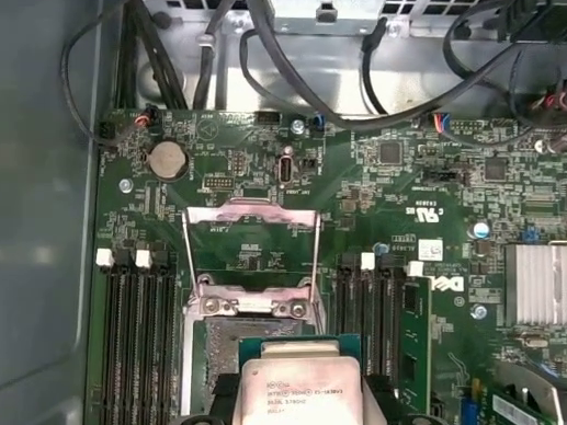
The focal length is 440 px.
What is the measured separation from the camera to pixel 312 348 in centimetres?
16.5

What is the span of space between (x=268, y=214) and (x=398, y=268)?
0.07m

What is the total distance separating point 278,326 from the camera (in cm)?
22.6

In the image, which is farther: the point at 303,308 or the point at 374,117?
the point at 374,117

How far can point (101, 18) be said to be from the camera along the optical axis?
22.5cm

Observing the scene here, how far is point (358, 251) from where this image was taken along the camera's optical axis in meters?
0.24

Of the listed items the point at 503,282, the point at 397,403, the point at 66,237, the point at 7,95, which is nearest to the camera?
the point at 397,403

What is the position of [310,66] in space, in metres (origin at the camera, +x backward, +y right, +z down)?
(-0.262, 0.016, -0.087)

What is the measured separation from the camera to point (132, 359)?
0.23 metres

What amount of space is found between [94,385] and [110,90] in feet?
0.55

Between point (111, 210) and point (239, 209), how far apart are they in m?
0.07

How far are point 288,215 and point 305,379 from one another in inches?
4.03

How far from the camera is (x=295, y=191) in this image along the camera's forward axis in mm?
241

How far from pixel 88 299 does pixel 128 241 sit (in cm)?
3.8

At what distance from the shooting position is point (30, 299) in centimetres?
18.4

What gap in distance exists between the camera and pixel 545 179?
0.24m

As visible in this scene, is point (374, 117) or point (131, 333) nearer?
point (131, 333)

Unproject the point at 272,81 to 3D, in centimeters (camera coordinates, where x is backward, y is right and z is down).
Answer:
(-26.1, -0.7, -7.8)

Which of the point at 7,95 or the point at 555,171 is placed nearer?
the point at 7,95

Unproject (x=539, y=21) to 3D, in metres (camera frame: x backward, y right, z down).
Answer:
(-0.183, 0.107, -0.080)

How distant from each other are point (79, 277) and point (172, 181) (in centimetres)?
7.1

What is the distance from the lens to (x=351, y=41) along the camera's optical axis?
26.2 centimetres

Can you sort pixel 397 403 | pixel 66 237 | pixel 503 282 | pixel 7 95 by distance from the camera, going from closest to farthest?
pixel 397 403
pixel 7 95
pixel 66 237
pixel 503 282
